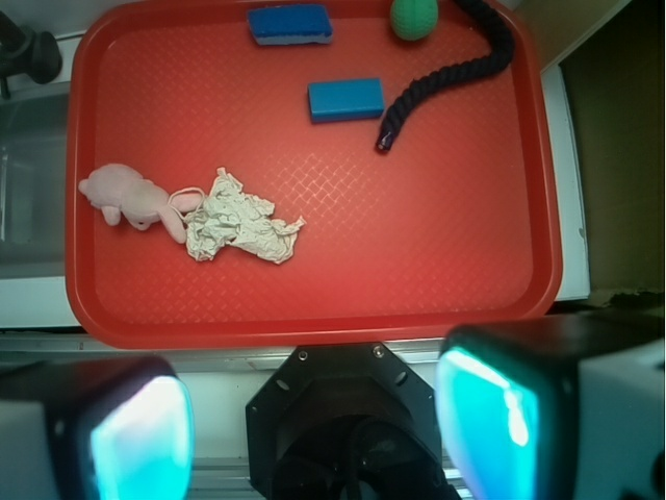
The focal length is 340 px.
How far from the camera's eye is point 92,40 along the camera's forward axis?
0.903ft

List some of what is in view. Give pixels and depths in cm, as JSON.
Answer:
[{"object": "crumpled white paper wad", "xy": [242, 222], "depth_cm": 25.3}, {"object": "pink bunny", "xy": [127, 196], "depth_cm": 24.6}, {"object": "tray", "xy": [437, 239], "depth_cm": 28.7}]

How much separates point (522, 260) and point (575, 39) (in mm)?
186

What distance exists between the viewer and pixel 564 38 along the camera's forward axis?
260 millimetres

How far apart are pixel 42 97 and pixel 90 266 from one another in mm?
168

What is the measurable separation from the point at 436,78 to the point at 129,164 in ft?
0.890

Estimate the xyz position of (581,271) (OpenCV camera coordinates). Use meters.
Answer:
(0.241, 0.015, 0.297)

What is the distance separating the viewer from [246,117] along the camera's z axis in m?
0.287

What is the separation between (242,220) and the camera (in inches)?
9.98

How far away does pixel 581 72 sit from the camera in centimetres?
28.2

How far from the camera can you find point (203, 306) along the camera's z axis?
0.908 ft

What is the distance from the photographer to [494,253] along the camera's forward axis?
0.944 ft

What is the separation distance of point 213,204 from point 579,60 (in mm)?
342

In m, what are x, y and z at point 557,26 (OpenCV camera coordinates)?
(0.203, -0.192, 0.262)

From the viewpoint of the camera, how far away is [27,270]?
0.950ft
